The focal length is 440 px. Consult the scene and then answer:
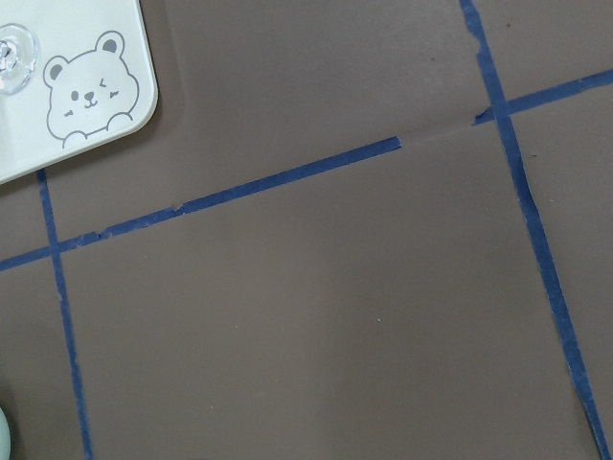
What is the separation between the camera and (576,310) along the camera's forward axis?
11.55 inches

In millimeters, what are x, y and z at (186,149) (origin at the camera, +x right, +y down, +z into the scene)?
(-104, -67, 378)

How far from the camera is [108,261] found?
1.293 feet

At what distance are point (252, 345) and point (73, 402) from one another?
18.3 cm

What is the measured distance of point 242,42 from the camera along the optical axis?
1.211 ft

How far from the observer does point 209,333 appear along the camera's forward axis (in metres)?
0.365

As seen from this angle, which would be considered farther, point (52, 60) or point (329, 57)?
point (52, 60)

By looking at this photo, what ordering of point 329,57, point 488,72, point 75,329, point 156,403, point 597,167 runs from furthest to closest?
1. point 75,329
2. point 156,403
3. point 329,57
4. point 488,72
5. point 597,167

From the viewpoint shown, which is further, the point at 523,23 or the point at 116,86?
the point at 116,86

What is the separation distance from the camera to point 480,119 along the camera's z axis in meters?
0.315

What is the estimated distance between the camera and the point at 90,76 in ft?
1.335

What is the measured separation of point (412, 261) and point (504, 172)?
3.50 inches

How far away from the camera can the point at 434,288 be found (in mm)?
319

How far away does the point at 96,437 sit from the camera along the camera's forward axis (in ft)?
1.274

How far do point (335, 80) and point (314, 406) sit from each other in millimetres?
252

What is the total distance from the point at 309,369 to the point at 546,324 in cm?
17.0

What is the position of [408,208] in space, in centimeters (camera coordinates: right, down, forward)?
(7.4, -1.5, 32.6)

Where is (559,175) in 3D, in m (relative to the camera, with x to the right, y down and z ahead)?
(0.171, -0.036, 0.300)

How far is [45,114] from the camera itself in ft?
1.375

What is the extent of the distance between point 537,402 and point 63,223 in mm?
415

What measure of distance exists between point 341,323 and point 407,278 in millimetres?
60

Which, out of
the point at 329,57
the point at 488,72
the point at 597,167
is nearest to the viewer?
the point at 597,167

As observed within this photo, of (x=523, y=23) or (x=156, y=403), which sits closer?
(x=523, y=23)
